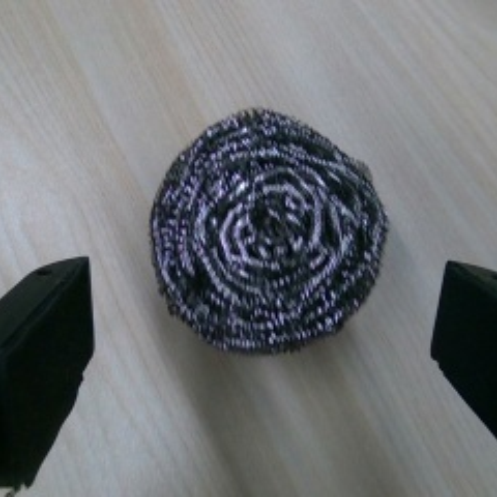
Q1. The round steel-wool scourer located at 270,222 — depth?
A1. 101 mm

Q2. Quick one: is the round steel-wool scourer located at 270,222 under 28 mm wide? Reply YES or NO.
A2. NO

